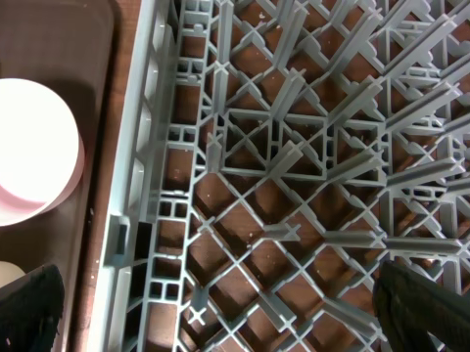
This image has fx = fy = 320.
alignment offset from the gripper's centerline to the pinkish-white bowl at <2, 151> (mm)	194 left; 28 down
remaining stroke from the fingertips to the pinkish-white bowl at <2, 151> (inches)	7.8
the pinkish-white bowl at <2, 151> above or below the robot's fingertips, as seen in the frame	above
